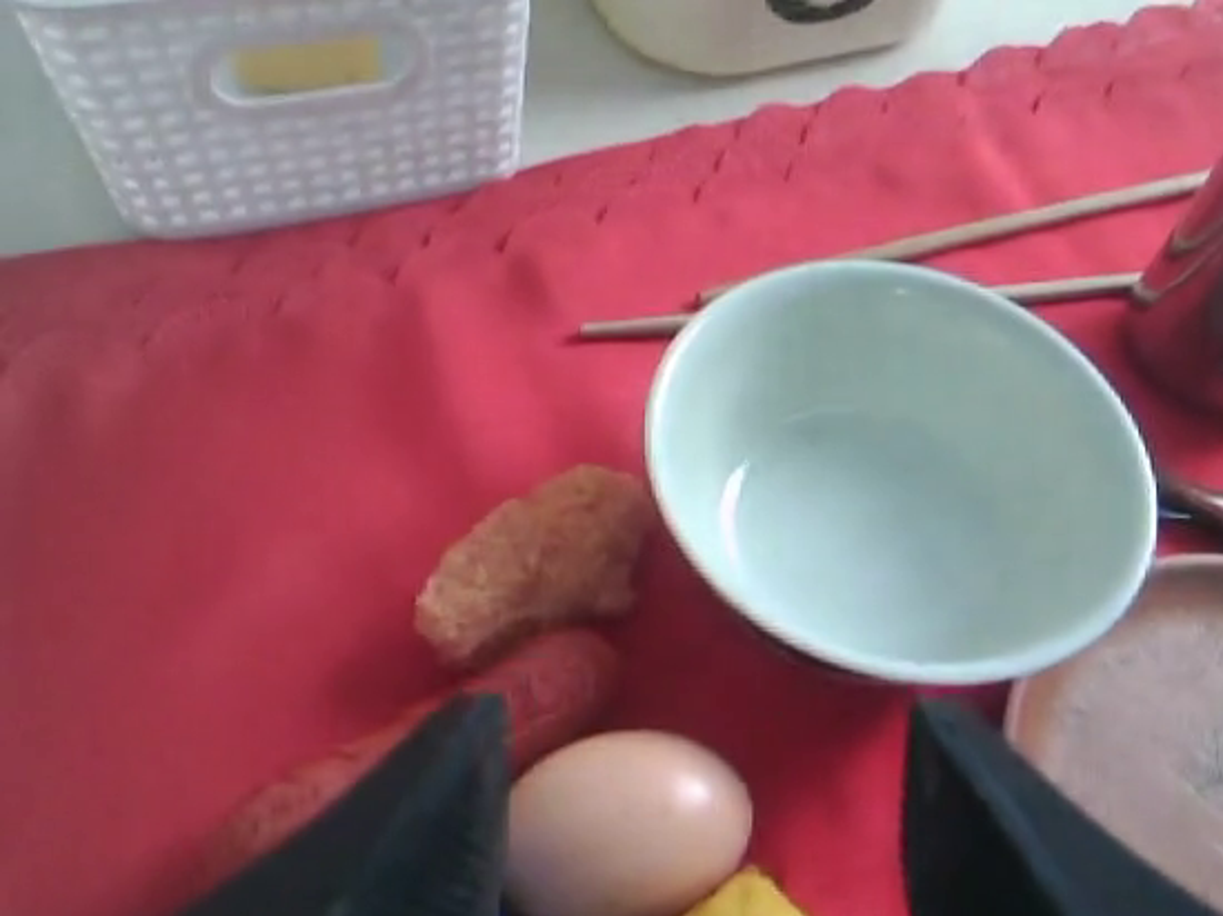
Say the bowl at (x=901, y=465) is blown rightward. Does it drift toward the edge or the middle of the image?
the edge
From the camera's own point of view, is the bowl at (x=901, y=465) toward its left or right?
right
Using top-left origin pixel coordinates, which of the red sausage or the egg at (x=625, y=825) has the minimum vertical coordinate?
the red sausage
